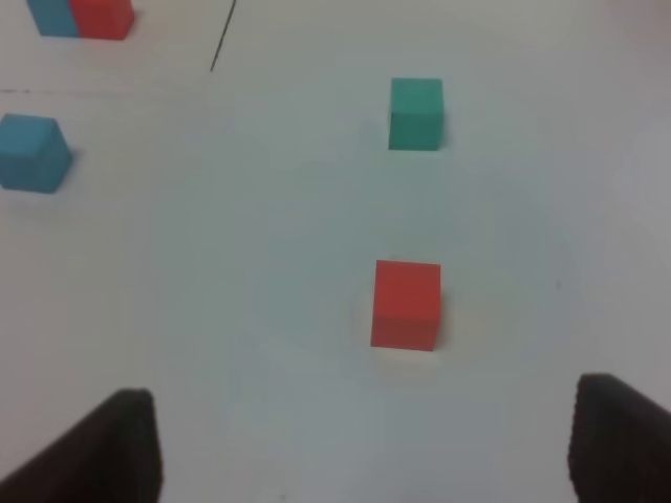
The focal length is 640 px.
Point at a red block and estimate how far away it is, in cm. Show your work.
Location: (406, 309)
Endpoints: (404, 348), (410, 263)
Span in the image = sqrt((410 - 404)^2 + (348 - 263)^2) = 85 px
Real span ≈ 5.4 cm
Distance = focal length * real span / span in the image = 640 * 5.4 / 85 = 40.7 cm
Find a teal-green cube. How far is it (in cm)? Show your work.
Location: (417, 109)
Endpoints: (416, 150), (418, 79)
Span in the image = sqrt((418 - 416)^2 + (150 - 79)^2) = 71 px
Real span ≈ 5.6 cm
Distance = focal length * real span / span in the image = 640 * 5.6 / 71 = 50.5 cm
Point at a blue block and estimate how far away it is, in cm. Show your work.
Location: (36, 156)
Endpoints: (36, 116), (36, 191)
Span in the image = 191 - 116 = 75 px
Real span ≈ 5.5 cm
Distance = focal length * real span / span in the image = 640 * 5.5 / 75 = 46.9 cm
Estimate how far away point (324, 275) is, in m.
0.442
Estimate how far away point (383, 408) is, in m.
0.381
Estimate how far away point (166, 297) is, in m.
0.430
